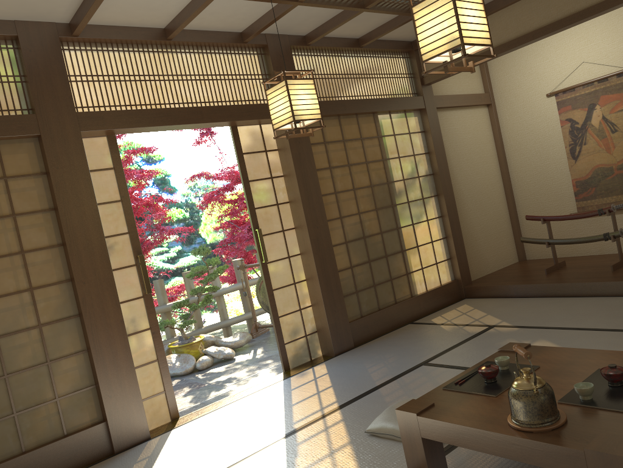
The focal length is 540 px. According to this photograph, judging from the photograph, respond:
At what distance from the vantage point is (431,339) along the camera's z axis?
481 centimetres

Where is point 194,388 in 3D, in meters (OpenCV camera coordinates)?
(-1.15, 1.51, 5.29)

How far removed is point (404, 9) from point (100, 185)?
9.92ft

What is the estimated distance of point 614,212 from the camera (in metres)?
5.49

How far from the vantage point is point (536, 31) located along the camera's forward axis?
507 centimetres

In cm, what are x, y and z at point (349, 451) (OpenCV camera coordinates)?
(21, 119, 296)

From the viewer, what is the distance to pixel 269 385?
178 inches

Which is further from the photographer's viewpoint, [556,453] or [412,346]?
[412,346]

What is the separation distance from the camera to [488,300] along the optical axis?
5.86 metres

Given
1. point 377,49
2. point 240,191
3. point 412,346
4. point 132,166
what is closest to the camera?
point 412,346

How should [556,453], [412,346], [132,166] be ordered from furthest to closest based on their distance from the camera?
[132,166] > [412,346] > [556,453]

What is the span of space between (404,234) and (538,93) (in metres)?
2.57

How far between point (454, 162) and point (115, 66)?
4.02 meters

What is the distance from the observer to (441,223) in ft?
20.5

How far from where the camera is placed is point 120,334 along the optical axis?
380 centimetres

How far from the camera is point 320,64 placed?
535 cm

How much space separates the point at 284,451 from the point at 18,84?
2957mm

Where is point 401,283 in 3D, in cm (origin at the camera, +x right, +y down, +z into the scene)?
(96, 53, 574)

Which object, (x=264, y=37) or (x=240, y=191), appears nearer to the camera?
(x=264, y=37)

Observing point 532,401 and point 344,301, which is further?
point 344,301

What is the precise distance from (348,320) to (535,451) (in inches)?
130

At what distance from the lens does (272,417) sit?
147 inches

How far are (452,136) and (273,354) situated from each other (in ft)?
10.9
